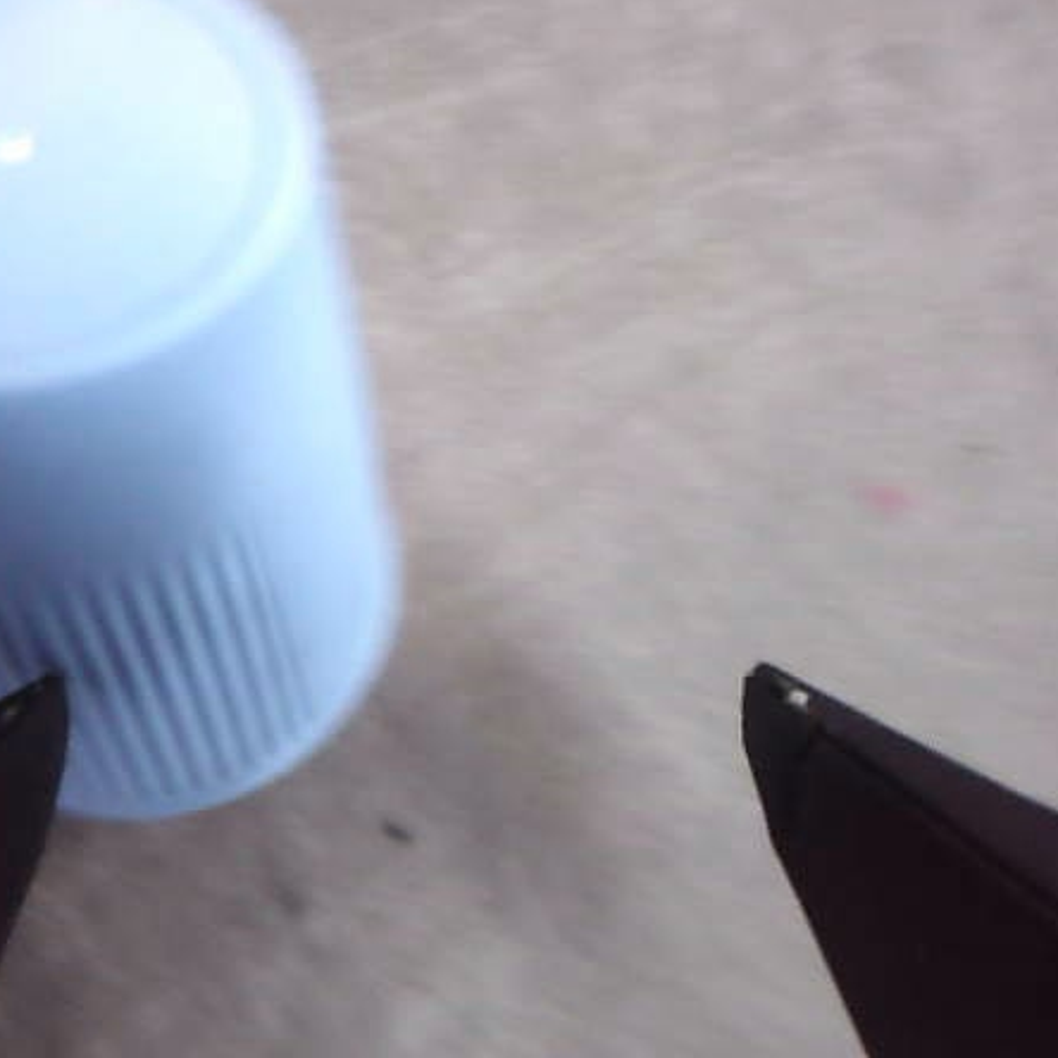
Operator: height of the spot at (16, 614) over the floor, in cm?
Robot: 11.6 cm
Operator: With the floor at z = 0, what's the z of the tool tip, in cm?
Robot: 10.2 cm
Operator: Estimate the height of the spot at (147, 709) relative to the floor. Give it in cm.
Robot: 9.4 cm
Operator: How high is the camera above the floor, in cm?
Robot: 22.7 cm
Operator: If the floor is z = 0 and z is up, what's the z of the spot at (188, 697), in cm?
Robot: 9.5 cm
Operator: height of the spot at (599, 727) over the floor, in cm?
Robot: 0.0 cm
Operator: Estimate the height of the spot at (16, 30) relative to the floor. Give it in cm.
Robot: 15.3 cm
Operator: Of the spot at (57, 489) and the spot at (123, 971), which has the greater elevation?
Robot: the spot at (57, 489)
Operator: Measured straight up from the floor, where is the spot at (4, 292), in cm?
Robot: 15.2 cm
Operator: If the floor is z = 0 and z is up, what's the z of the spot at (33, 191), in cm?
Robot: 15.3 cm
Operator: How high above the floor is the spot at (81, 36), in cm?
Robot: 15.3 cm
